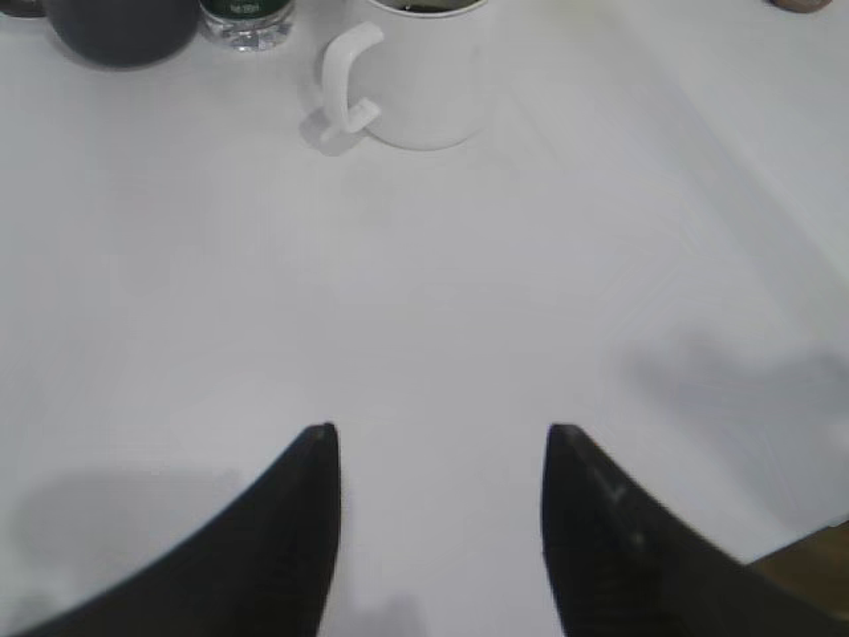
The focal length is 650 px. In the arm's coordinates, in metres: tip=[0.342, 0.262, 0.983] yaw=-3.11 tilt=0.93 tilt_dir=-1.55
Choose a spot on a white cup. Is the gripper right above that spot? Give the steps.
White cup: pixel (414, 72)
Spot straight below the gripper: (425, 595)
Gap right in the image ≈ -0.007 m
Gap up in the image ≈ 0.240 m
Image right, in the arm's axes = (cos(yaw), sin(yaw)) = (cos(-3.11), sin(-3.11)) = (-1.000, -0.032)
Image up, in the arm's axes = (-sin(yaw), cos(yaw)) = (0.032, -1.000)
Move = gap right × image right + gap up × image up = -0.007 × (-1.000, -0.032) + 0.240 × (0.032, -1.000) = (0.015, -0.240) m
Target = tip + move = (0.342, 0.262) + (0.015, -0.240) = (0.357, 0.022) m
Length of the move = √(0.015² + (-0.240)²) = 0.240 m
Lined up (within 0.02 m)? 0.240 ≥ 0.02, so no
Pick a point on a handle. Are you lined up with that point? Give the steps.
Handle: pixel (342, 52)
Spot straight below the gripper: (425, 595)
Gap right in the image ≈ -0.043 m
Gap up in the image ≈ 0.233 m
Image right, in the arm's axes = (cos(yaw), sin(yaw)) = (cos(-3.11), sin(-3.11)) = (-1.000, -0.032)
Image up, in the arm's axes = (-sin(yaw), cos(yaw)) = (0.032, -1.000)
Move = gap right × image right + gap up × image up = -0.043 × (-1.000, -0.032) + 0.233 × (0.032, -1.000) = (0.050, -0.232) m
Target = tip + move = (0.342, 0.262) + (0.050, -0.232) = (0.392, 0.030) m
Length of the move = √(0.050² + (-0.232)²) = 0.237 m
Lined up (within 0.02 m)? 0.237 ≥ 0.02, so no
